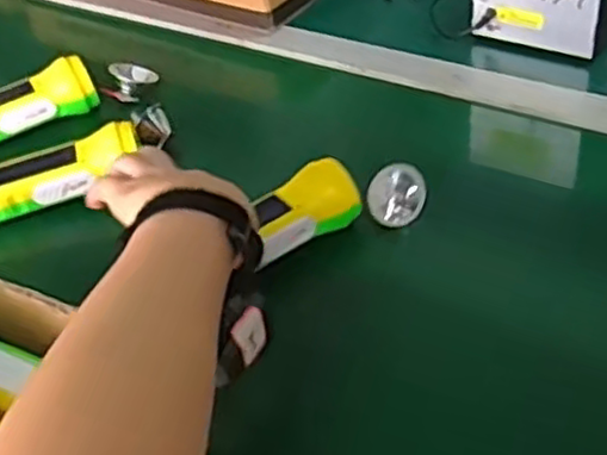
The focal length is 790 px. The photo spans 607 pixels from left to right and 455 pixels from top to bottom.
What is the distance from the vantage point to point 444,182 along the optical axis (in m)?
1.032

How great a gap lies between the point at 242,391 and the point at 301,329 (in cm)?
5.5

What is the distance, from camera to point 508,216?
0.996m

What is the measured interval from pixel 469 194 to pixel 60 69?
53.6cm

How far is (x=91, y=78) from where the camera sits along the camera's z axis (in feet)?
2.392

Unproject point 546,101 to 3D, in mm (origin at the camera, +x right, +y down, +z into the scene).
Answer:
(213, -110, 678)

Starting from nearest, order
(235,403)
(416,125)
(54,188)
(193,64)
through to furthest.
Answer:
(235,403), (54,188), (193,64), (416,125)

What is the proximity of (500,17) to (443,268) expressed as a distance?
0.397 metres

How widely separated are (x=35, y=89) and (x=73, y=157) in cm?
11.9

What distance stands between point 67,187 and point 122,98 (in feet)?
0.484

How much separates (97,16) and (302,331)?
550mm

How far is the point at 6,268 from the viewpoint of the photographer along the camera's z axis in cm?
65.5

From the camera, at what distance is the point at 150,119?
675mm

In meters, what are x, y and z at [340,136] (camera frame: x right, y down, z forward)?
(0.047, -0.117, 1.010)

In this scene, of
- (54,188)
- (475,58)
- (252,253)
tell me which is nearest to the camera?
(252,253)

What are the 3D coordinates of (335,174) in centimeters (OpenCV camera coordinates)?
(2.3, -3.8, 56.8)

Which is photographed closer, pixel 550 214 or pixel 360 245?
pixel 360 245

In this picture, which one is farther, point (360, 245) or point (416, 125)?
point (416, 125)

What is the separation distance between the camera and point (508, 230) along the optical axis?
0.995 metres

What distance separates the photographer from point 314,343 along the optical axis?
1.790 ft

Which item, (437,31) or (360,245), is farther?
(437,31)

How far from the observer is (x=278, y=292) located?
1.807ft

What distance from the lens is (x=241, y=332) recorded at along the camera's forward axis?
1.389 feet
